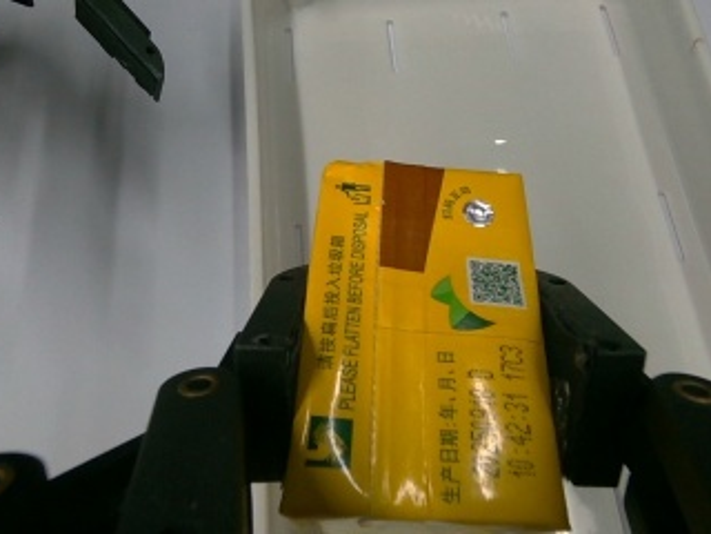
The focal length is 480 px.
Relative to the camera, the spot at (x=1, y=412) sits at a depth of 203 mm.
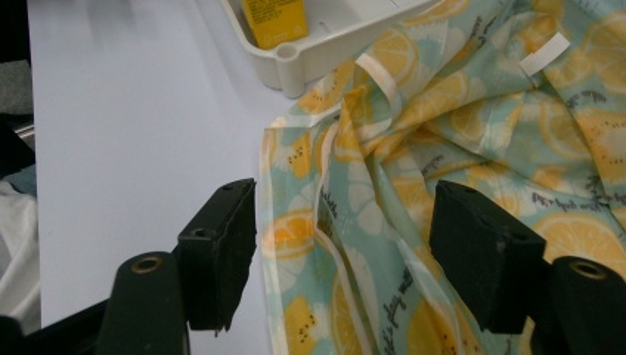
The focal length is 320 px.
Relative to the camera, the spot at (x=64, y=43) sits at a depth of 287 mm.
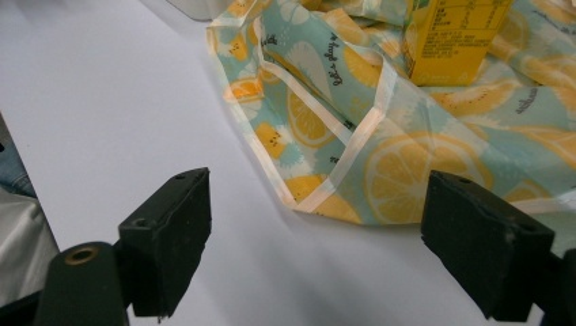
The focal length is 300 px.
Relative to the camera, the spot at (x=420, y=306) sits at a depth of 125 mm.
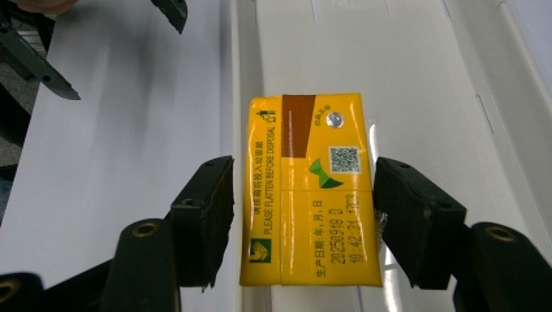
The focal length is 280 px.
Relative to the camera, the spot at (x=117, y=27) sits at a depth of 257 mm.
